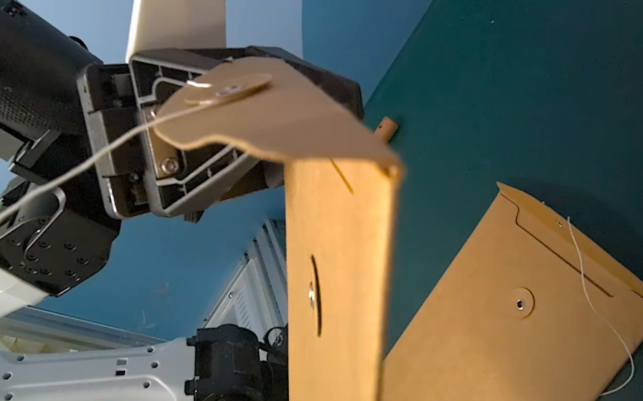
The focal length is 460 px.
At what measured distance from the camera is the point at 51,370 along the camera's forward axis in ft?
1.422

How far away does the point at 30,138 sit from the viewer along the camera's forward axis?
0.894 feet

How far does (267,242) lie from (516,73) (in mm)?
472

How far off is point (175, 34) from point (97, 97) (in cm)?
6.1

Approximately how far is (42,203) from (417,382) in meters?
0.343

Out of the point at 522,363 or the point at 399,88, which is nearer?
the point at 522,363

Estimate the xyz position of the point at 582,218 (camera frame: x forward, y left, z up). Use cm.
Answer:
(37.1, -21.7, -1.3)

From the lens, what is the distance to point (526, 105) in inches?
18.13

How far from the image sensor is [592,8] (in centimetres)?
43.8

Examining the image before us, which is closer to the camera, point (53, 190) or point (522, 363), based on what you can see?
point (53, 190)

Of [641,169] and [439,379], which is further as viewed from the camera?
[439,379]

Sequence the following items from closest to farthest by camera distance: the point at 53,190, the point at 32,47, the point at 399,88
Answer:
the point at 32,47 < the point at 53,190 < the point at 399,88

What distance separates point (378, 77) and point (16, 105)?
546mm

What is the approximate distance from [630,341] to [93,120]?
0.361 metres

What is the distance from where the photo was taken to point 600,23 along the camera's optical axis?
424mm

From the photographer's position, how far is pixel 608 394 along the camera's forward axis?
1.022 feet

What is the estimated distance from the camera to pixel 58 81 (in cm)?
25.7

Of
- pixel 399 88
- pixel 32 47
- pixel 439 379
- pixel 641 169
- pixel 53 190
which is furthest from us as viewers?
pixel 399 88

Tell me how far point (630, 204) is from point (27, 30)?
40.9cm

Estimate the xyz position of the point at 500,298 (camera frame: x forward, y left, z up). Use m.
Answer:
(0.404, -0.160, -0.080)

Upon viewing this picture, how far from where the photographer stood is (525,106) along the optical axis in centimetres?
46.1

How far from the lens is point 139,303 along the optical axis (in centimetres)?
82.8

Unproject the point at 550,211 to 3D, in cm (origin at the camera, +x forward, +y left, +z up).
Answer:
(39.2, -20.1, -0.8)
